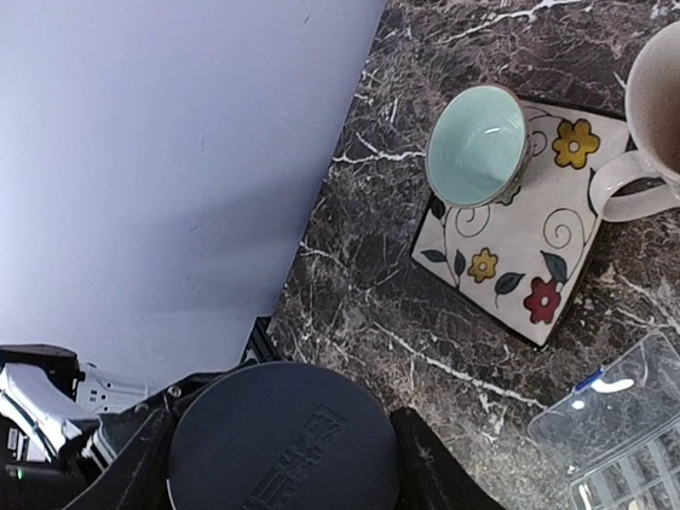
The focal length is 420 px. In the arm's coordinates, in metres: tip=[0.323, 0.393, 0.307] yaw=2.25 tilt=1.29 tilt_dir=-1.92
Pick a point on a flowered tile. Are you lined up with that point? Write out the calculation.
Flowered tile: pixel (514, 255)
Going straight down, the gripper lands at: (627, 385)
Error right in the picture: about -0.075 m
Error up in the picture: about 0.141 m
Picture right, in the arm's axes = (cos(yaw), sin(yaw)) = (cos(2.25), sin(2.25)) = (-0.628, 0.778)
Picture up, in the arm's axes = (-sin(yaw), cos(yaw)) = (-0.778, -0.628)
Move = error right * picture right + error up * picture up = -0.075 * (-0.628, 0.778) + 0.141 * (-0.778, -0.628) = (-0.063, -0.147) m
Goal = tip + move = (0.323, 0.393) + (-0.063, -0.147) = (0.260, 0.246) m
Length of the move = sqrt((-0.063)^2 + (-0.147)^2) = 0.160 m
Lined up (within 0.02 m)? 0.160 >= 0.02, so no
